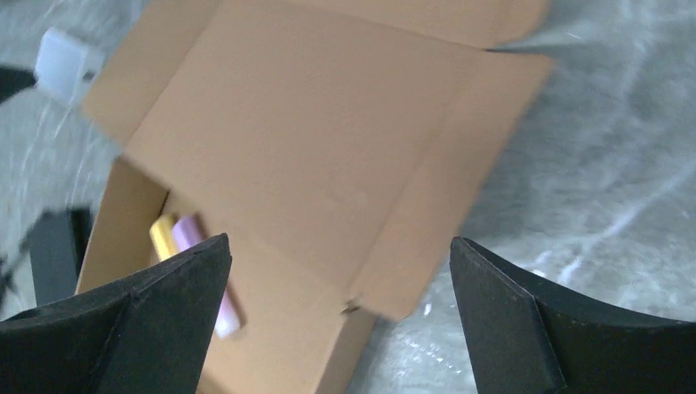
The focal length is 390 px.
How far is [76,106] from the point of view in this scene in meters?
0.496

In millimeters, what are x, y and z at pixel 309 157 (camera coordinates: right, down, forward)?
(-27, -27, 270)

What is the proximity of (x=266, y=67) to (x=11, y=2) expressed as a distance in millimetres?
550

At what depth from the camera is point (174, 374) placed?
0.337 feet

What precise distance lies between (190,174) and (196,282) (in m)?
0.210

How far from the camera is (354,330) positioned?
25.7cm

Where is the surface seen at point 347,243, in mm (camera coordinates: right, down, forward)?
(-1, 28, 236)

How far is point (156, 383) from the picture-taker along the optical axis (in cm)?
9.4

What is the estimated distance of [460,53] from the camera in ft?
0.840

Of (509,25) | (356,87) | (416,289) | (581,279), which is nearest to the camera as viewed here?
(416,289)

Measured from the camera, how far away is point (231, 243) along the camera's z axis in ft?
1.172

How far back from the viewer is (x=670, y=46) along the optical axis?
0.669 ft

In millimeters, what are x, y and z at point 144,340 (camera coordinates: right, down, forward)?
(-46, 33, 88)

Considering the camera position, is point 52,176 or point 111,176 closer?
point 111,176

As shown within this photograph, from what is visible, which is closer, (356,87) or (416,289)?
(416,289)

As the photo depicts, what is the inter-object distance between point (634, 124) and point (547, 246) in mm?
83

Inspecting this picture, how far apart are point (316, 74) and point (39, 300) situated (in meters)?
0.455

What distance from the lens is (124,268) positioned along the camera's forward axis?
0.393 m

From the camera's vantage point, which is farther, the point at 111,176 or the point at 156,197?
the point at 156,197

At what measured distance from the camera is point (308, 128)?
28.0cm

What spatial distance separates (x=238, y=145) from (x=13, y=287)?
513 millimetres

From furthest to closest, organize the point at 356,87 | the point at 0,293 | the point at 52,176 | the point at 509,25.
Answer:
the point at 0,293 > the point at 52,176 > the point at 356,87 > the point at 509,25

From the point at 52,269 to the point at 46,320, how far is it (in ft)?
1.648
